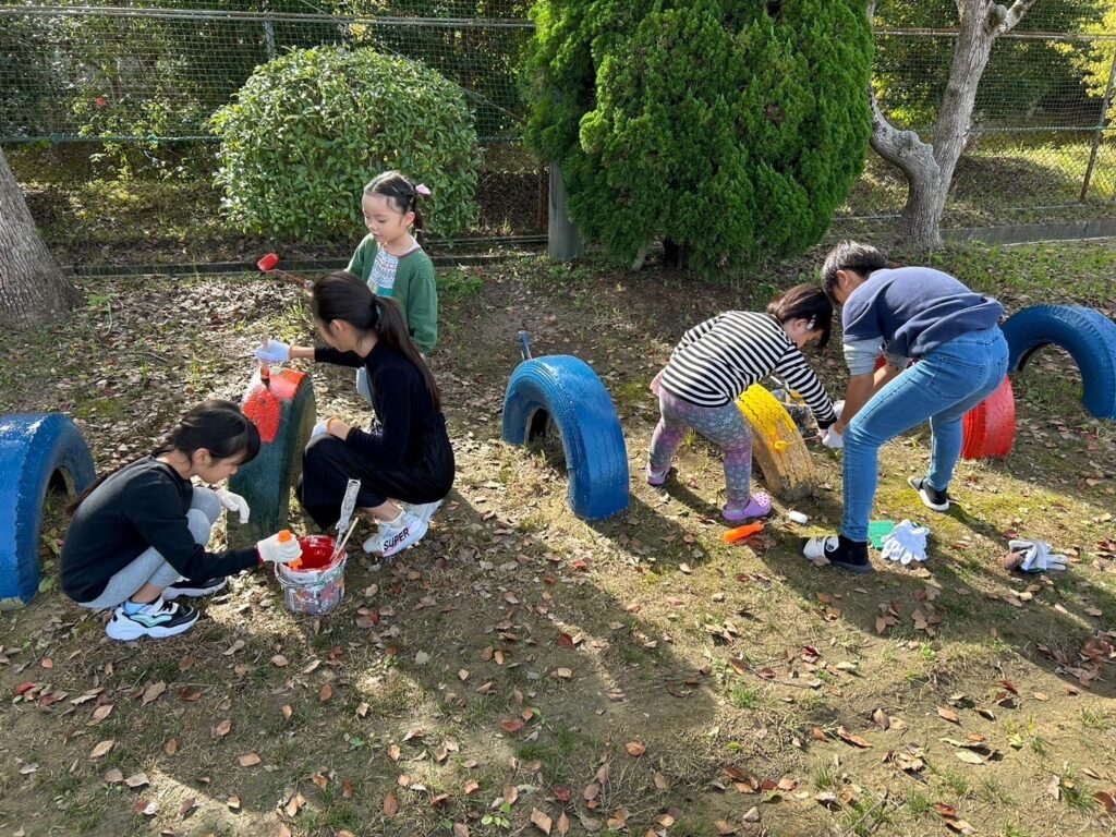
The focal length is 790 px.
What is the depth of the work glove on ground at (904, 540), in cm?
432.4
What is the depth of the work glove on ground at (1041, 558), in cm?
428.1
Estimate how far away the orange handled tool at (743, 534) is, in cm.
444.9
